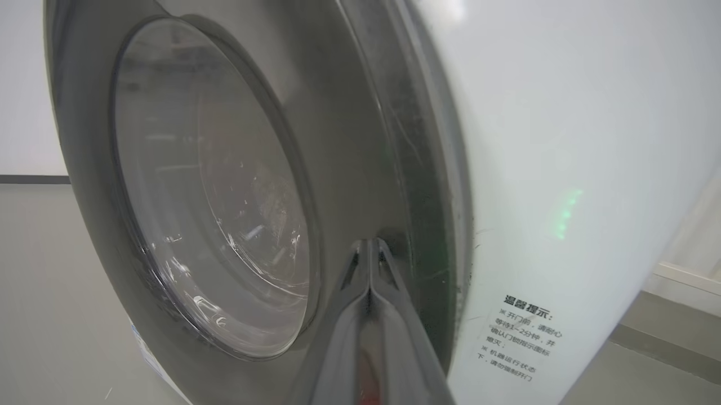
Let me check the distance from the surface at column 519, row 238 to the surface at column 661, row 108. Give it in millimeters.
Roughly 64 mm.
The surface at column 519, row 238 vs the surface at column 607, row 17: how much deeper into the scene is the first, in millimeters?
Roughly 34 mm.
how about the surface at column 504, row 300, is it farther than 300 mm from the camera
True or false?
False.
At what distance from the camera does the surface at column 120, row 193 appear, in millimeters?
Roughly 292 mm.
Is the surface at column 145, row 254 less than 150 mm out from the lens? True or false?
False.
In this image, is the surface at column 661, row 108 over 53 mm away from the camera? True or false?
True.
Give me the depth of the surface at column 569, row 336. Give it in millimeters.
Roughly 117 mm.
